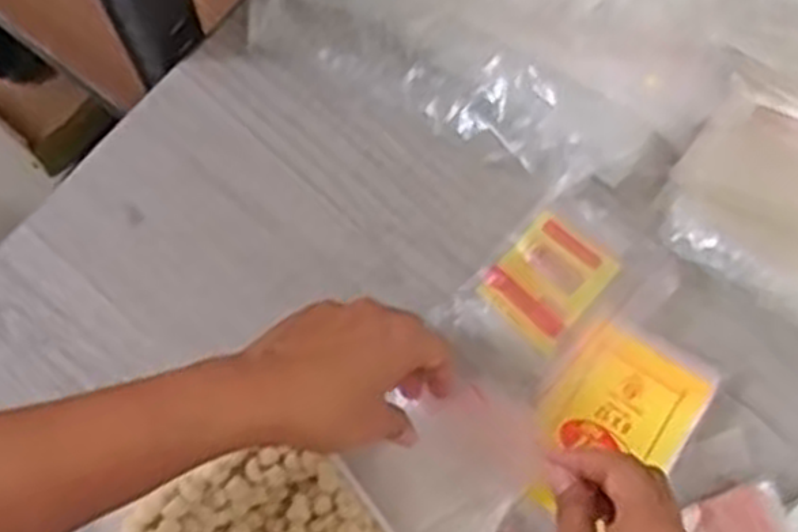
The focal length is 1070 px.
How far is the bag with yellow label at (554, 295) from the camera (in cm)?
63.1
